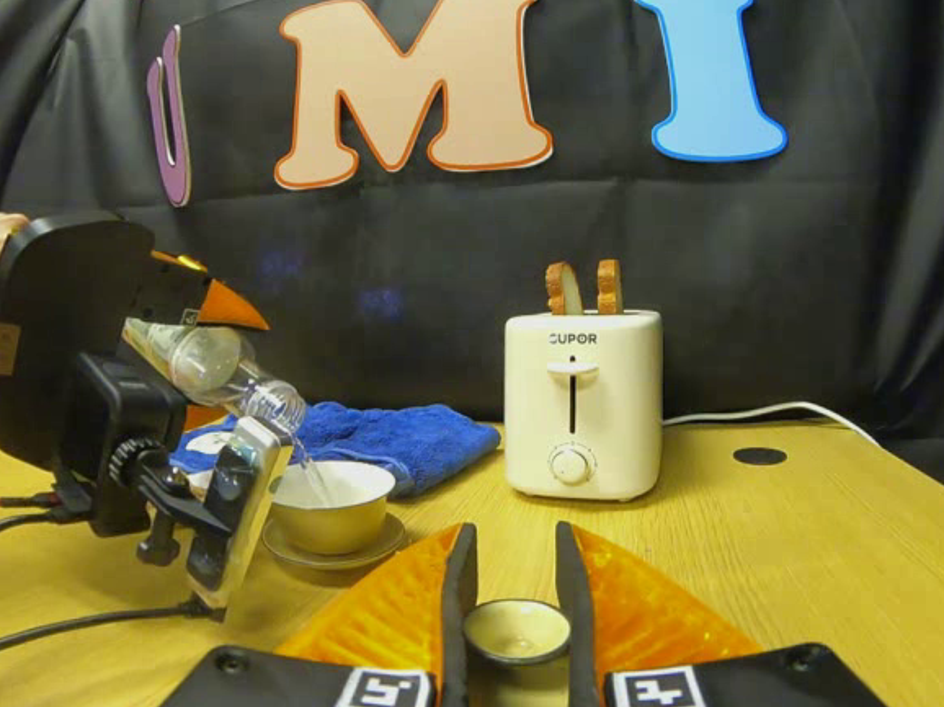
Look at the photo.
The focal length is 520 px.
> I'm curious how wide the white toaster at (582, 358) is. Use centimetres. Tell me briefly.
The breadth of the white toaster at (582, 358) is about 13.0 centimetres.
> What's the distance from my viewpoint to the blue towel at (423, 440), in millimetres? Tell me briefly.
Seen from the camera, the blue towel at (423, 440) lies at a depth of 468 millimetres.
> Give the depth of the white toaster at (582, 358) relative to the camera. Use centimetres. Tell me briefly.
Looking through the camera, the white toaster at (582, 358) is about 39.7 centimetres away.
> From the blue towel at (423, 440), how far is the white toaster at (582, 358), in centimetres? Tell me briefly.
The blue towel at (423, 440) and the white toaster at (582, 358) are 18.5 centimetres apart.
